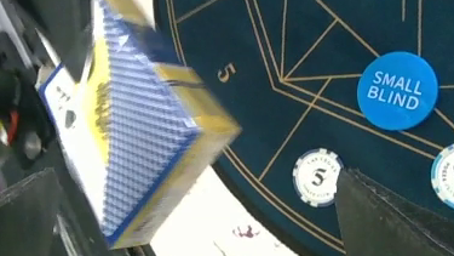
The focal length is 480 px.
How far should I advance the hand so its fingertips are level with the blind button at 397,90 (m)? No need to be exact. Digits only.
0.12

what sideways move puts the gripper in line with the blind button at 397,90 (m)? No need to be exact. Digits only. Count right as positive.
0.12

